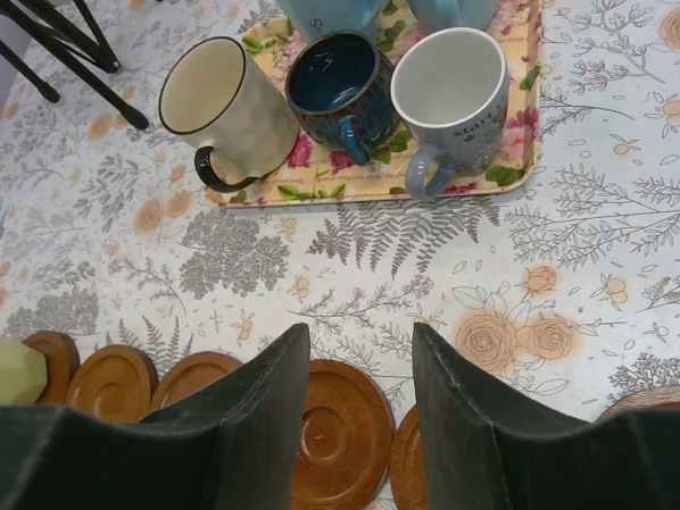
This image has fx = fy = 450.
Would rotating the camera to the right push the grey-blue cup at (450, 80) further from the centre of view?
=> no
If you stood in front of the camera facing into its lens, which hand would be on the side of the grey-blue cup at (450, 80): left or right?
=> left
